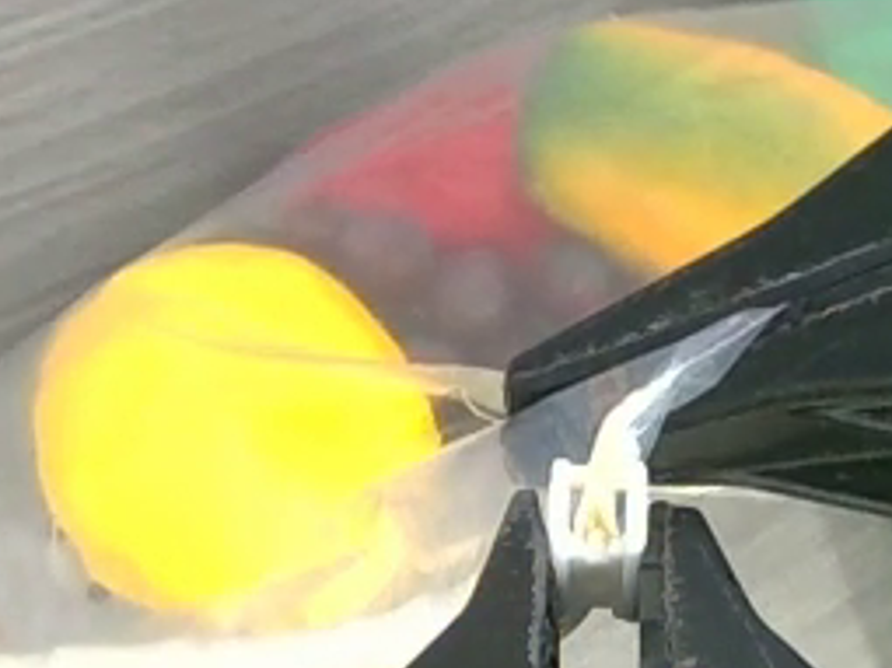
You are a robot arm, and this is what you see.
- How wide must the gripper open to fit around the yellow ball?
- around 64 millimetres
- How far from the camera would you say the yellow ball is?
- around 230 millimetres
